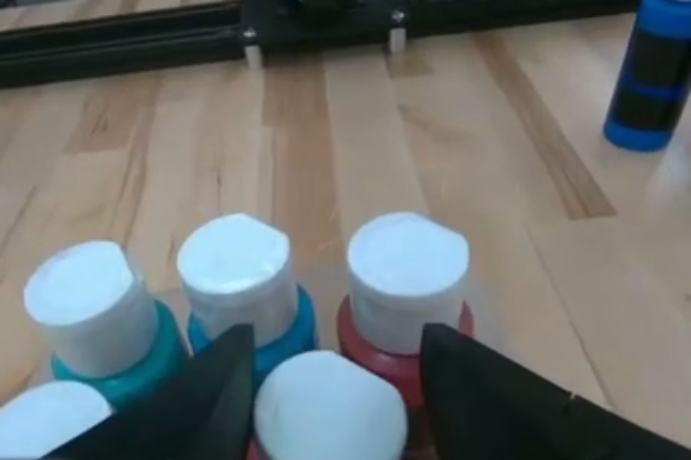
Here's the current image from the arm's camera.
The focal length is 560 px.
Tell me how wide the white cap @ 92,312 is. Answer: 0.9 inches.
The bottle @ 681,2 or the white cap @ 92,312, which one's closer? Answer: The white cap.
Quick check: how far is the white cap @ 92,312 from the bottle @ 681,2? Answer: 11.1 inches.
